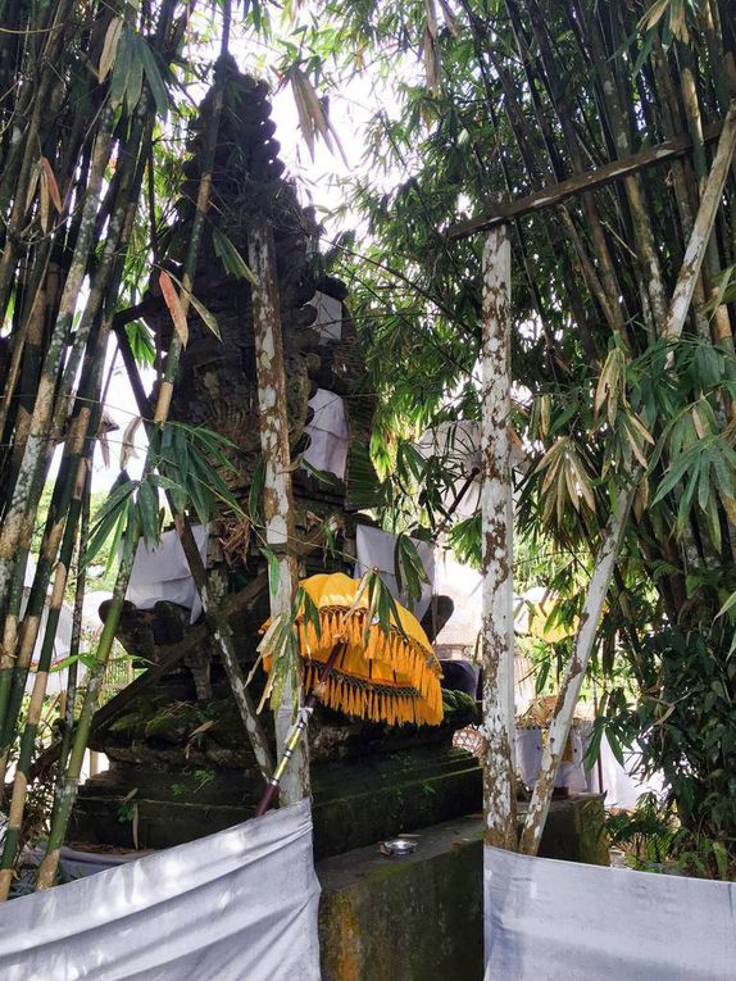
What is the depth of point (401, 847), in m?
3.67
